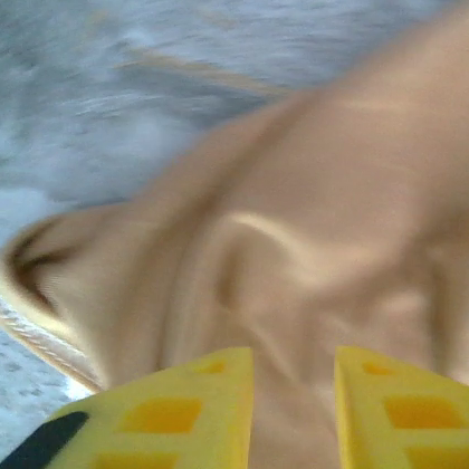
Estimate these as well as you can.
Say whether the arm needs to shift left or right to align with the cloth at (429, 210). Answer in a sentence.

Relative to the end effector, the cloth at (429, 210) falls on the right.

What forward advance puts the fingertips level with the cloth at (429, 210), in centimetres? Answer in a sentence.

The approach depth from the fingertips to the cloth at (429, 210) is about 5.8 cm.

